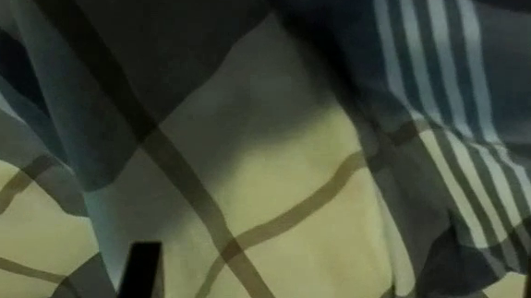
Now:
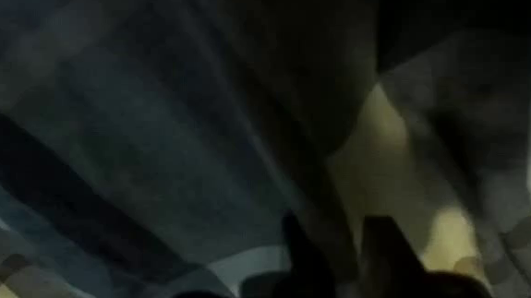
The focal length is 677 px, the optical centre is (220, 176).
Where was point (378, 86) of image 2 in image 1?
[272, 12]
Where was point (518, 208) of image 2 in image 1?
[396, 114]
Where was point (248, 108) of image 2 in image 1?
[159, 25]
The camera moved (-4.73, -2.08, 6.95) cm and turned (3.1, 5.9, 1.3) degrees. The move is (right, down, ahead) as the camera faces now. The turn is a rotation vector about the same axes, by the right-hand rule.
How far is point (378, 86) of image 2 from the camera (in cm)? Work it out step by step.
Same point in image 1: (272, 12)
Lens distortion: small
With the camera's turn undone = (272, 12) rotated by (-3.1, -5.9, -1.3) degrees = (199, 50)
Parallax in x = 199 - 378 = -179 px
Pixels from centre = 199 - 220 = -21 px
Depth = (focal length * move right - pixels from centre * move ahead) / parallax = (677 * (-4.73) - (-21) * 6.95) / (-179) = (-3202.21 - (-145.95)) / (-179) = -3056.26 / (-179) = 17.1 cm
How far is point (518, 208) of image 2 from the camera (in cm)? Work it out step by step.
Same point in image 1: (396, 114)
Lens distortion: small
With the camera's turn undone = (396, 114) rotated by (-3.1, -5.9, -1.3) degrees = (322, 149)
Parallax in x = 322 - 518 = -196 px
Pixels from centre = 322 - 220 = 102 px
Depth = (focal length * move right - pixels from centre * move ahead) / parallax = (677 * (-4.73) - 102 * 6.95) / (-196) = (-3202.21 - 708.9) / (-196) = -3911.11 / (-196) = 20.0 cm
